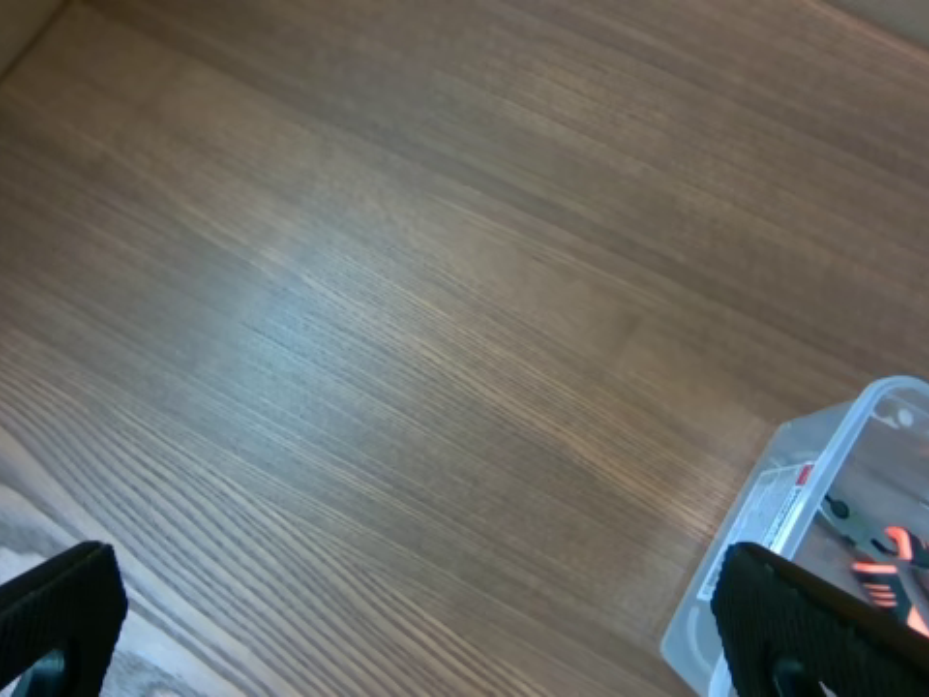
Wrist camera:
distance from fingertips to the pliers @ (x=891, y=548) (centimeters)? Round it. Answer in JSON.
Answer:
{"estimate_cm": 39}
